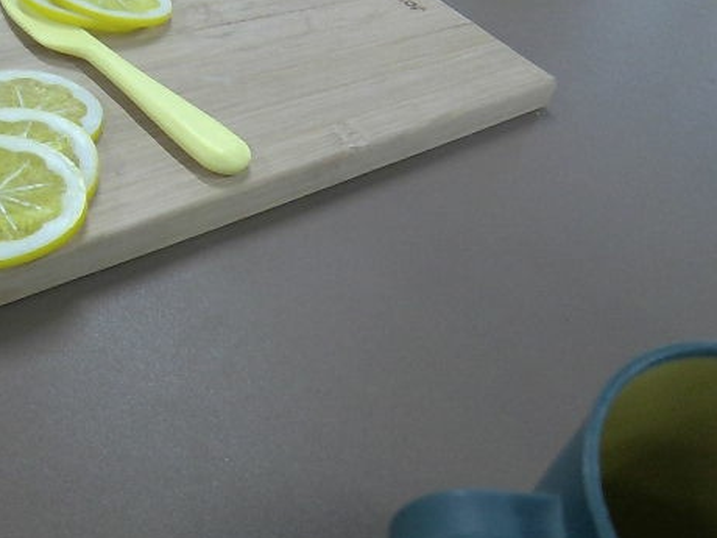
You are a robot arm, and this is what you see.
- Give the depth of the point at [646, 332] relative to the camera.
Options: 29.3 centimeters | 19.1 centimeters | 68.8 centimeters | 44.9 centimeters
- 29.3 centimeters
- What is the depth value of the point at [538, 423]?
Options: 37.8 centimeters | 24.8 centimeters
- 24.8 centimeters
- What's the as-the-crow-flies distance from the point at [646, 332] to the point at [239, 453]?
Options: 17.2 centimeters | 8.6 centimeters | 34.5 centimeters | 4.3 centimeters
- 17.2 centimeters
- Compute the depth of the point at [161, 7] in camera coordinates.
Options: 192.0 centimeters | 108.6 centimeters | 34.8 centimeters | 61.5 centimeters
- 34.8 centimeters
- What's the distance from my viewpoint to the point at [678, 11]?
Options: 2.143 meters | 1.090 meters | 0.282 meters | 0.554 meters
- 0.554 meters
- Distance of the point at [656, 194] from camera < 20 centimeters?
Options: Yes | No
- No
